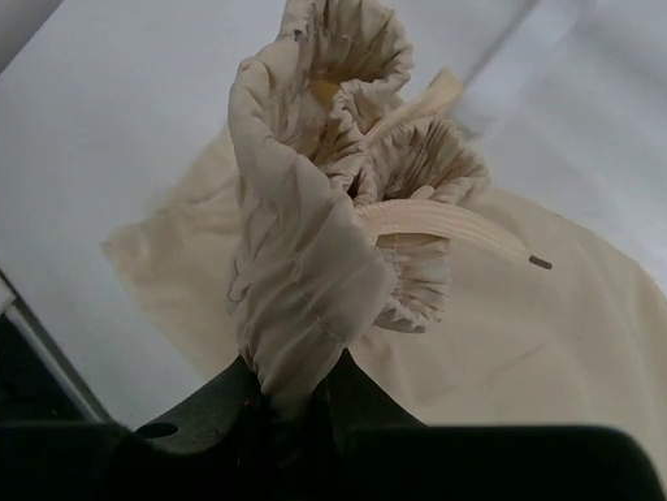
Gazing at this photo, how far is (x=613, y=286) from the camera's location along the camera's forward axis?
0.33 metres

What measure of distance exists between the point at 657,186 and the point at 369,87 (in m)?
0.28

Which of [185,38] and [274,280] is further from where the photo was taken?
[185,38]

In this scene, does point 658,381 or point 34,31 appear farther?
point 34,31

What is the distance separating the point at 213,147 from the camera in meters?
0.42

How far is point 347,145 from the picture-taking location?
14.6 cm

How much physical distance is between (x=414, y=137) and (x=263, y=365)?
0.298 feet

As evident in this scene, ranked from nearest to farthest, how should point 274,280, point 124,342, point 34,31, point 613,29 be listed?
1. point 274,280
2. point 613,29
3. point 124,342
4. point 34,31

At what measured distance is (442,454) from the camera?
32mm

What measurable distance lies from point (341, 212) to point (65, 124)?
0.44m

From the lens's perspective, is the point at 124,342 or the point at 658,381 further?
the point at 124,342

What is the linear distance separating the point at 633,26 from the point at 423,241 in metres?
0.31

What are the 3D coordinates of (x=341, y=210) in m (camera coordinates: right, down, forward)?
(0.001, -0.008, 0.099)

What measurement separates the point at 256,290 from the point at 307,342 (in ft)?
0.05

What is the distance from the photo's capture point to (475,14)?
1.252 feet

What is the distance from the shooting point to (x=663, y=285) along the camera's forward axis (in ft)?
1.09

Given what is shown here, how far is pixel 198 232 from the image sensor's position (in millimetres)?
395

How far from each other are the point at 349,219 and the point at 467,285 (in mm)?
257

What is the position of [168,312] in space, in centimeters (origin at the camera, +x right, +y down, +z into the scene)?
(-12.8, 4.8, 39.2)

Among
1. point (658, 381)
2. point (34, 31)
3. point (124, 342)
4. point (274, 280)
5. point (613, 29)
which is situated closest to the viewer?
point (274, 280)

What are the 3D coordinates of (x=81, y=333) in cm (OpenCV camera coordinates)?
(-21.3, 7.0, 42.4)

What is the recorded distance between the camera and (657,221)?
337 mm

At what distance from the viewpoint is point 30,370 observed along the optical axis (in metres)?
0.42
